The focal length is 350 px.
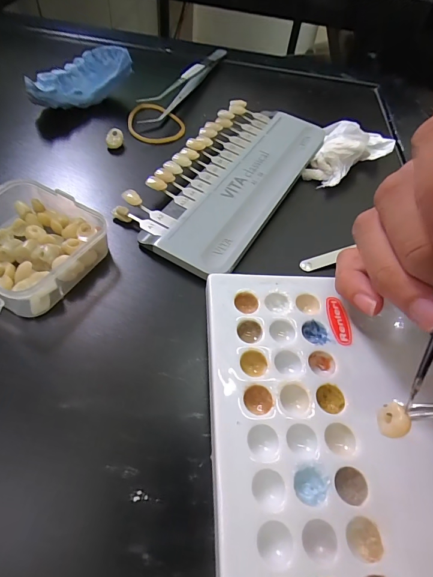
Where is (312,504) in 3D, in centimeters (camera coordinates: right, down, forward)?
(2.9, 6.7, 10.8)

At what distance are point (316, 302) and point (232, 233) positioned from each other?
0.06 meters

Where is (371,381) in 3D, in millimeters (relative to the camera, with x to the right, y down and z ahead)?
(58, 35, 131)

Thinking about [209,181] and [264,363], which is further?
[209,181]

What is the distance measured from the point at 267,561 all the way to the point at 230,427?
3.6cm

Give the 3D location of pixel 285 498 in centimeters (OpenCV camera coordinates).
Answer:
(2.1, 6.4, 10.7)

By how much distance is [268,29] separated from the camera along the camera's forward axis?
36.7 cm

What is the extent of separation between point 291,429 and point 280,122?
0.20m

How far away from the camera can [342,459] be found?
11.5 centimetres

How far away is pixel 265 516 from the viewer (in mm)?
103

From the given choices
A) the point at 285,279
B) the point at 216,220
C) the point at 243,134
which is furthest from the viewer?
the point at 243,134

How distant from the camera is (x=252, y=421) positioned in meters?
0.12

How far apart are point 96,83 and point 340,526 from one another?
0.28m

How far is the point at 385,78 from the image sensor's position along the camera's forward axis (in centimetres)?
52.2

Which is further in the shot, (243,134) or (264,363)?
(243,134)

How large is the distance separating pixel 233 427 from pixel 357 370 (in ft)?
0.17

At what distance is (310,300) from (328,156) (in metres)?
0.11

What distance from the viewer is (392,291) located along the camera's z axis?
116 mm

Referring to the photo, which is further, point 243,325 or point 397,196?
point 243,325

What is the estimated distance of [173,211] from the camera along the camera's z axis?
18.5 centimetres

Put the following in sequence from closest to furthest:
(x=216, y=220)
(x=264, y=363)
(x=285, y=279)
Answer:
(x=264, y=363) < (x=285, y=279) < (x=216, y=220)

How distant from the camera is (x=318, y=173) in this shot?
22.0cm

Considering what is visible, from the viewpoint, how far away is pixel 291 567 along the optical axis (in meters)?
0.10
